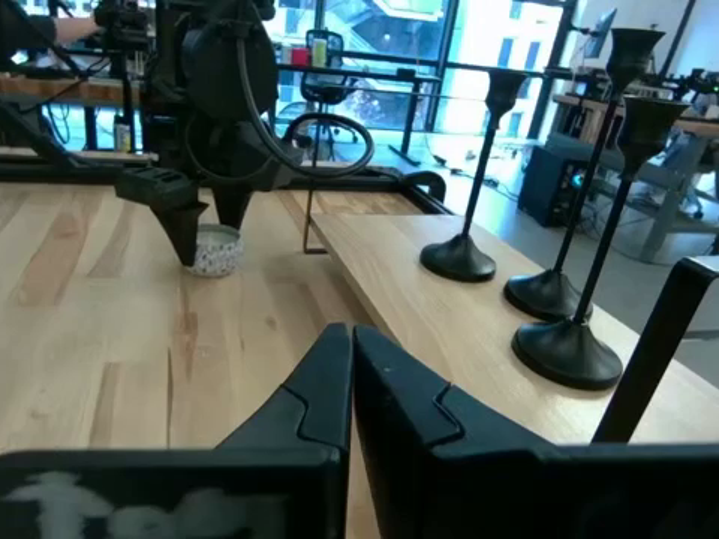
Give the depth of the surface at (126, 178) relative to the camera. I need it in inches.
14.7in
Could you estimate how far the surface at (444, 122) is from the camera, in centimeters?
432.6cm
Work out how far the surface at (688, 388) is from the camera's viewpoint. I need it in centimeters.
33.2cm
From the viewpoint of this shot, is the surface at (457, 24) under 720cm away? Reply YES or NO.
YES
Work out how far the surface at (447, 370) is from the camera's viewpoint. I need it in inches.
12.2in
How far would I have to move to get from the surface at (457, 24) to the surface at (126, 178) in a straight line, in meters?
4.244m
